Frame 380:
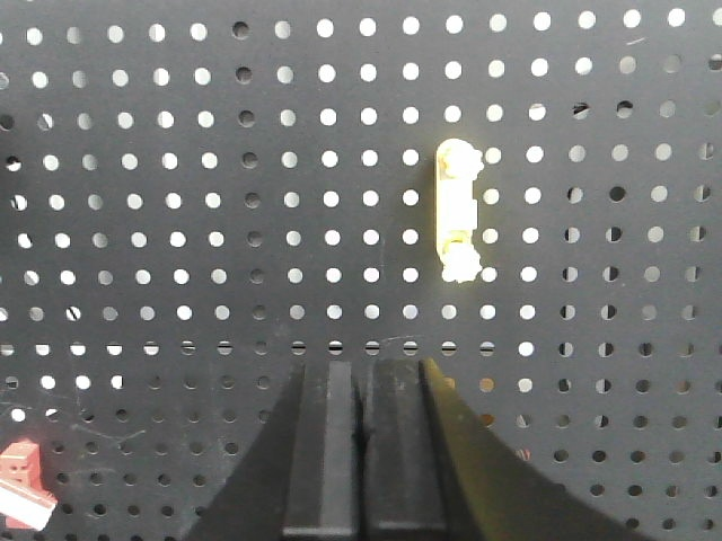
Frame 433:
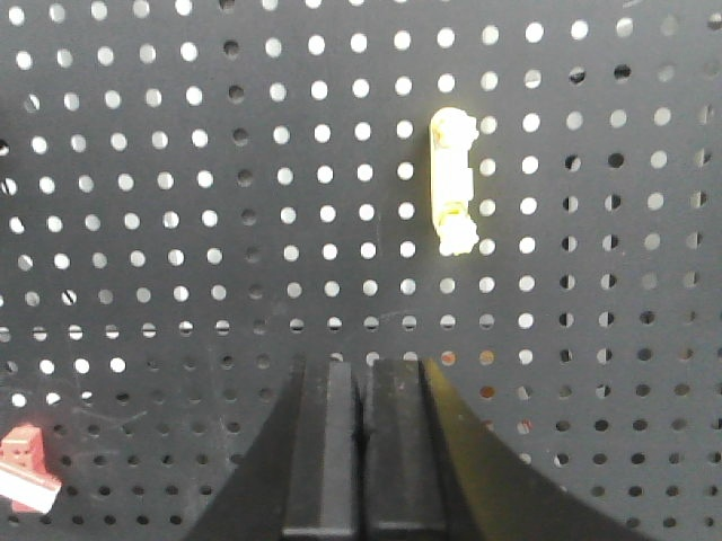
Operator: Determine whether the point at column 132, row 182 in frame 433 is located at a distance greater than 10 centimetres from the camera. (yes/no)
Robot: Yes
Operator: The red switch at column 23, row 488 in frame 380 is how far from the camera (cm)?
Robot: The depth is 24.2 centimetres.
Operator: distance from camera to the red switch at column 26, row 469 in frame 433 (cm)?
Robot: It's roughly 24.6 centimetres from the lens.
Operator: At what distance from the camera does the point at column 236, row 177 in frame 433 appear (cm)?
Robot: Depth: 22.4 centimetres.
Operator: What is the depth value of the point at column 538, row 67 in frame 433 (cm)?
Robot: Its depth is about 20.9 centimetres.
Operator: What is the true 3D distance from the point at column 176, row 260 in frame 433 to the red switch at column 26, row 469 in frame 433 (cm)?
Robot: About 11.6 centimetres.
